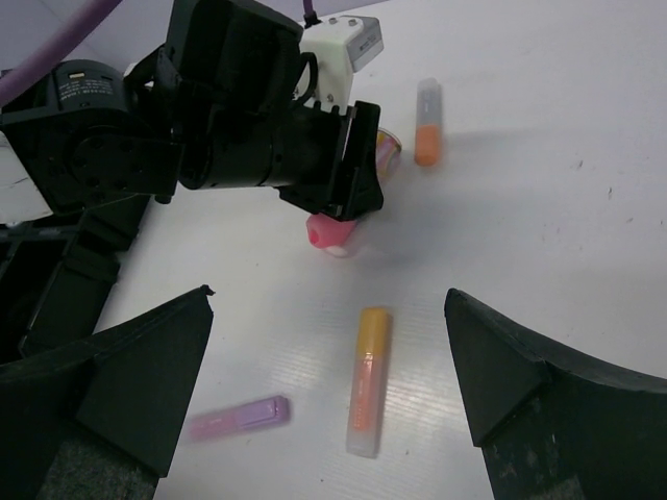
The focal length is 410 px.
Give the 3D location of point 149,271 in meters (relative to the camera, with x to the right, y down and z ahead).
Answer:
(-0.248, 0.031, 0.522)

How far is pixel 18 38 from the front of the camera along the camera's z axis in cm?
70.5

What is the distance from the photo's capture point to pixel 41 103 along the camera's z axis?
19.7 centimetres

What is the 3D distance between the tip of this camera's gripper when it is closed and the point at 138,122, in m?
0.146

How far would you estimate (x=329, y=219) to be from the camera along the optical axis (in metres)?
0.390

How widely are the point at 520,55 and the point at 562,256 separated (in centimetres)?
24.1

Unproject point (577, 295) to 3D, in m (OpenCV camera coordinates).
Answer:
(0.180, 0.037, 0.310)

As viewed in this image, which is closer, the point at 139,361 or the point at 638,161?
the point at 139,361

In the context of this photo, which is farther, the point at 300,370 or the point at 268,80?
the point at 300,370

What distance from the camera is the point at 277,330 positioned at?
15.95 inches

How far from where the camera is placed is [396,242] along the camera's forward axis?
1.296ft

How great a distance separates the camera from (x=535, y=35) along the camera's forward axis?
1.445 feet

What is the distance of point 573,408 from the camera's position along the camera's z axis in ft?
0.220

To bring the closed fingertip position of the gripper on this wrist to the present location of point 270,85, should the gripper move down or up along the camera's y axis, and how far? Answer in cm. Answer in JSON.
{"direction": "up", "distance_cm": 11.4}

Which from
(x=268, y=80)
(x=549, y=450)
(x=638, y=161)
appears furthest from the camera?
(x=638, y=161)

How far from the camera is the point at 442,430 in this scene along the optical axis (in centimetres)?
30.7

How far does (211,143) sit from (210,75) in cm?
3.8

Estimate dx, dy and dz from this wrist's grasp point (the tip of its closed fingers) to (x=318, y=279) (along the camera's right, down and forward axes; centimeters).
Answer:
(-1.9, 1.4, 26.3)

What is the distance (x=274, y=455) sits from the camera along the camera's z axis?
0.350 meters

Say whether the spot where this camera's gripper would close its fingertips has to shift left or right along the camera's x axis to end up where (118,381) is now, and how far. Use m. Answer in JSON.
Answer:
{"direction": "left", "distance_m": 0.043}

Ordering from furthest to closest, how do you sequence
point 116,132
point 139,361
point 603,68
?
point 603,68 > point 116,132 > point 139,361

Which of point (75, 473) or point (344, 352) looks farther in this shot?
point (344, 352)

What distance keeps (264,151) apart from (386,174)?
0.167 m

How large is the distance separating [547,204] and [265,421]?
0.309 m

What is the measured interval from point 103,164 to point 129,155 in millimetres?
13

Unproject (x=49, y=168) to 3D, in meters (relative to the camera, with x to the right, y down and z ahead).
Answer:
(-0.147, -0.040, 0.202)

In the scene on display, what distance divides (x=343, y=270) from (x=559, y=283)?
19.0 cm
